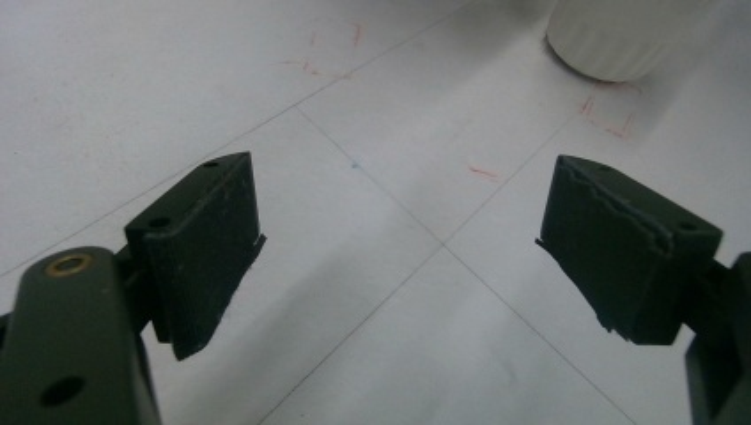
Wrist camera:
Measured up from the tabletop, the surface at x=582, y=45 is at 18 millimetres.
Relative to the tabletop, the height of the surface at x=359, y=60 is 0 millimetres.
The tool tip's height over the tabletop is 45 millimetres.
